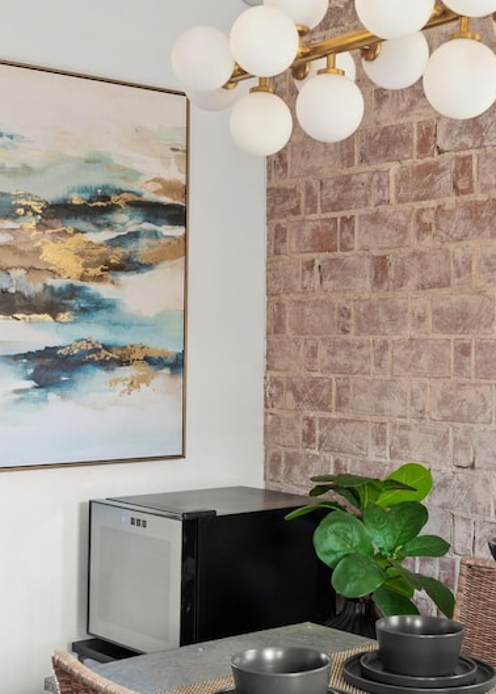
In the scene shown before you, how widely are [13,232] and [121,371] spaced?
491mm

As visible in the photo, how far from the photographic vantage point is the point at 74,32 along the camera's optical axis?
3.08 m

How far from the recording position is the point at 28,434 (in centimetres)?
296

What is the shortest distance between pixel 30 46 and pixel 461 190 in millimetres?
1213

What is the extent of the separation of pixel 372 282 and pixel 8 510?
119 cm

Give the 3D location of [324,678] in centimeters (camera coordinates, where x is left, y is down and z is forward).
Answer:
(-12, 52, 171)

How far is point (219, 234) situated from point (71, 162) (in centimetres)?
54

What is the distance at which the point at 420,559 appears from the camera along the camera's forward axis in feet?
9.74

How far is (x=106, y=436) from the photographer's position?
311 cm

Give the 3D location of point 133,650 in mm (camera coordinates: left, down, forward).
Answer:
(305, 805, 2896)

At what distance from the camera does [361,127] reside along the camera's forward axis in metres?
3.17

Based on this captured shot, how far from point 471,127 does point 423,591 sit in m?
1.22

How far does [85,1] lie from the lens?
3.11m

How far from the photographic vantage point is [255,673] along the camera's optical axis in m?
1.67

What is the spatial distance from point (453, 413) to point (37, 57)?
147cm

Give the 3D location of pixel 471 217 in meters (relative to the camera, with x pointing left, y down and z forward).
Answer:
(-0.58, -0.34, 2.84)

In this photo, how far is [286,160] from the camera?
3.43 metres

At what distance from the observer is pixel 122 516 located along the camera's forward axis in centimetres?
293
